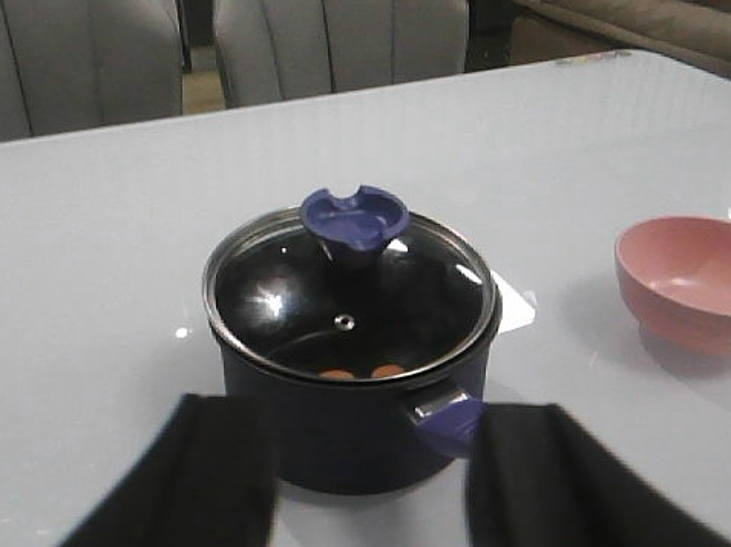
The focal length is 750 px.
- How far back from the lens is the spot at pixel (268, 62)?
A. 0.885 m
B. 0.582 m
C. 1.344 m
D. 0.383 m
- C
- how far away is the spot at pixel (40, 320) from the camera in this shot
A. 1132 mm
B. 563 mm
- B
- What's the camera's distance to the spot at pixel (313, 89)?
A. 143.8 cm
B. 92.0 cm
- A
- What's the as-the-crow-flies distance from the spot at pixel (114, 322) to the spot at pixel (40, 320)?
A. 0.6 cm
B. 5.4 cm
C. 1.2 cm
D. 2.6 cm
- B
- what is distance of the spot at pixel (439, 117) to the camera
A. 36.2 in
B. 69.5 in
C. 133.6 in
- A
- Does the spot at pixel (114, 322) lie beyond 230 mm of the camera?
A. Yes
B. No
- A
